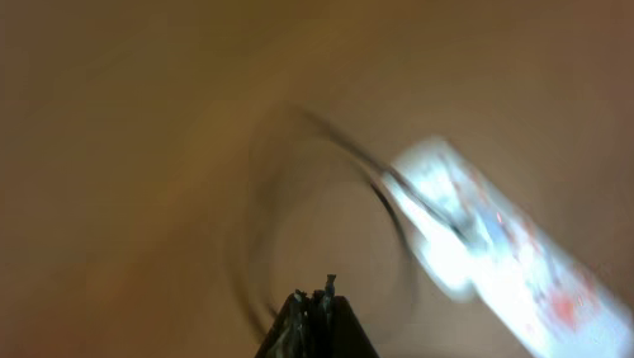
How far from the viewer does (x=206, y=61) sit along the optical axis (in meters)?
0.48

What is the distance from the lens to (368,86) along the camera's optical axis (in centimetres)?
46.3

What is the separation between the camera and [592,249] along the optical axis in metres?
0.33

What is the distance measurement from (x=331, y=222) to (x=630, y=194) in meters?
0.27

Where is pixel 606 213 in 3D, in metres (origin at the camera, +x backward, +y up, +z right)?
(-0.329, -0.029, 0.237)

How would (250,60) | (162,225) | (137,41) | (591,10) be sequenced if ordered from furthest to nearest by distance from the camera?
(162,225), (250,60), (137,41), (591,10)

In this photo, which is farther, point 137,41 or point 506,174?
point 137,41

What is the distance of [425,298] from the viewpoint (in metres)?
0.39

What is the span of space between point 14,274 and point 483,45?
65.4cm

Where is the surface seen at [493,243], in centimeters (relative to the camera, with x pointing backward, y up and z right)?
(-36.4, -5.7, 15.8)

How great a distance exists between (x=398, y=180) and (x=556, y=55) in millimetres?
189

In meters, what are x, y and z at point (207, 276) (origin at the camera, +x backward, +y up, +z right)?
(-0.517, -0.120, -0.136)

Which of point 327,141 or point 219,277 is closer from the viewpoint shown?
point 327,141

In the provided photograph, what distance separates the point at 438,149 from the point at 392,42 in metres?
0.14

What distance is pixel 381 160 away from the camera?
0.44m

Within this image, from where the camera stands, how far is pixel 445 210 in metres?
0.39

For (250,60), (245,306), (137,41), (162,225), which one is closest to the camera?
(137,41)

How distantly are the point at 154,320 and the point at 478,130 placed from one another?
462 millimetres

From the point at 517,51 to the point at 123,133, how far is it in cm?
44.6

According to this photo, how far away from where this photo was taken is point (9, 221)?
50.1 cm

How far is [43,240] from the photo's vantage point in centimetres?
55.0

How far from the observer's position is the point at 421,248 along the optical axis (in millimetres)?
398

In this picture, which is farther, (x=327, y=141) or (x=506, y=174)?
(x=327, y=141)
